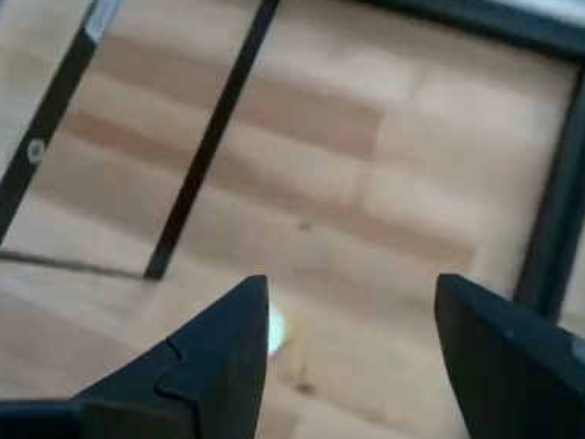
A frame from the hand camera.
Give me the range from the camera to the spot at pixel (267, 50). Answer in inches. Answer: approximately 12.5 inches
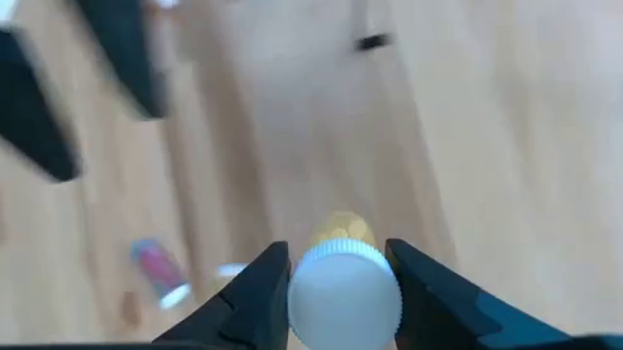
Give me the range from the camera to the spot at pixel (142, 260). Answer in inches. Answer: approximately 14.9 inches
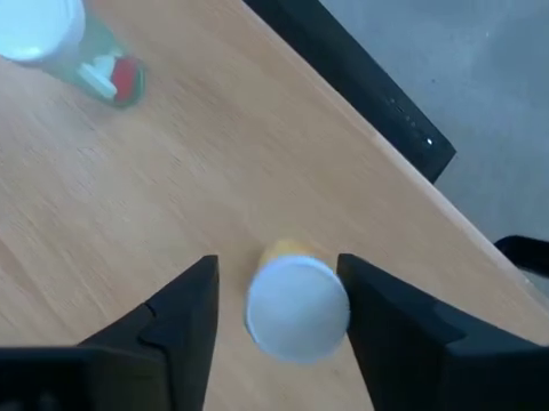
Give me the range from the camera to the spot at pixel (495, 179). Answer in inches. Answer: approximately 44.2 inches
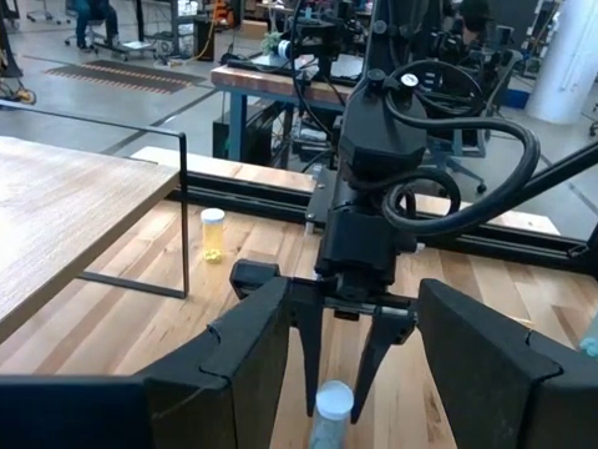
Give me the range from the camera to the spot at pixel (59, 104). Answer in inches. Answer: approximately 131.6 inches
